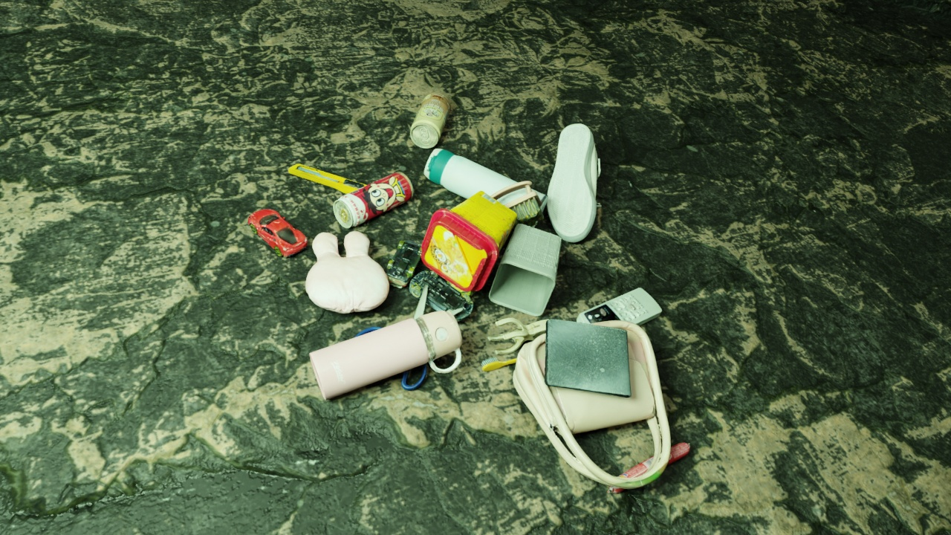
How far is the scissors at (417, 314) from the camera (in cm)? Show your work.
Edge pixels: (356, 336), (428, 284)
True size parallel to the image plane ≈ 12.6 cm
Size in pixels = √((428 - 356)² + (336 - 284)²) = 89 px
Focal length ≈ 680 px
Depth = focal length × true size / size in pixels = 680 × 12.6 / 89 = 96.3 cm
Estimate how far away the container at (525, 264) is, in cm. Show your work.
Edge pixels: (541, 229), (513, 309)
True size parallel to the image plane ≈ 13.5 cm
Size in pixels = √((541 - 513)² + (309 - 229)²) = 85 px
Depth = focal length × true size / size in pixels = 680 × 13.5 / 85 = 108.0 cm
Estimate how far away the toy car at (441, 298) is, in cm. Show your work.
Edge pixels: (413, 277), (470, 314)
True size parallel to the image plane ≈ 10.4 cm
Size in pixels = √((470 - 413)² + (314 - 277)²) = 68 px
Depth = focal length × true size / size in pixels = 680 × 10.4 / 68 = 104.0 cm
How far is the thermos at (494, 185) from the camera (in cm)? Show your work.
Edge pixels: (427, 161), (542, 208)
True size parallel to the image plane ≈ 22.3 cm
Size in pixels = √((542 - 427)² + (208 - 161)²) = 124 px
Depth = focal length × true size / size in pixels = 680 × 22.3 / 124 = 122.3 cm
